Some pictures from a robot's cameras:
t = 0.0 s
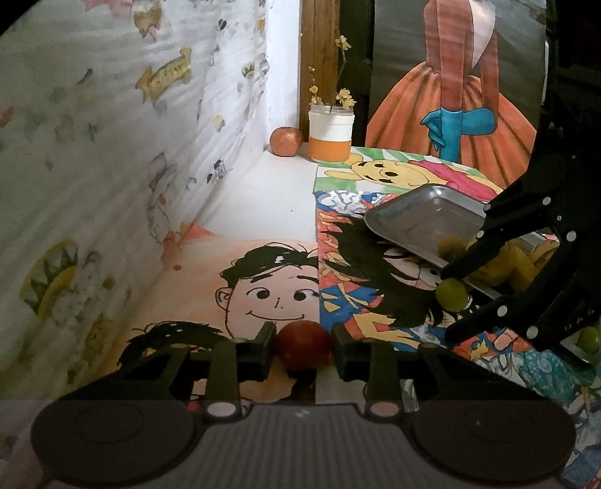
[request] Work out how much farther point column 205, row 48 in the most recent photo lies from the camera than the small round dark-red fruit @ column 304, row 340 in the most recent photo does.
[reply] around 28 mm
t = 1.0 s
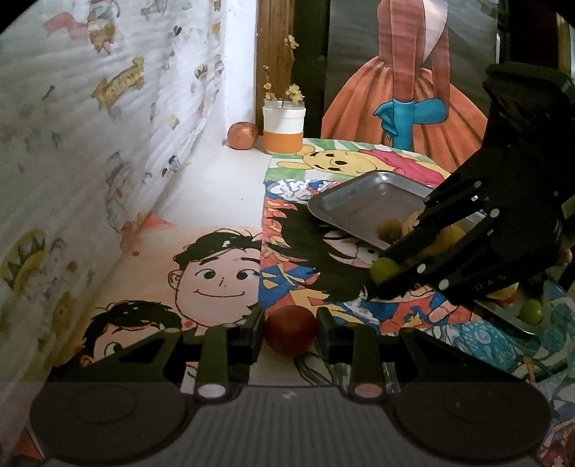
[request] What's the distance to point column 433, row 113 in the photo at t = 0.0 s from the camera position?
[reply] around 664 mm
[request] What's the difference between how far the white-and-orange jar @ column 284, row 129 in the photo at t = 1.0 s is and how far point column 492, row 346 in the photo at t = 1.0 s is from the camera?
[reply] around 308 mm
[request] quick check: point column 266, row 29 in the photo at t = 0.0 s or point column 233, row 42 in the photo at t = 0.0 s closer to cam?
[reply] point column 233, row 42 in the photo at t = 0.0 s
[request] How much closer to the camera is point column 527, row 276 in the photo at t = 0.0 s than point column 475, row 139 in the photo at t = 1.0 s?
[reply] 531 mm
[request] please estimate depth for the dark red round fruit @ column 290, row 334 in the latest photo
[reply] around 143 mm
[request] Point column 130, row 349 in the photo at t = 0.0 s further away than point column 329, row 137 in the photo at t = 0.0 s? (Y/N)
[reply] N
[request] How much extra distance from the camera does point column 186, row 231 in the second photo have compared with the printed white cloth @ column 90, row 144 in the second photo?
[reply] around 141 mm
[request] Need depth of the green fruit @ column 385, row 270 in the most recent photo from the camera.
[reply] around 206 mm
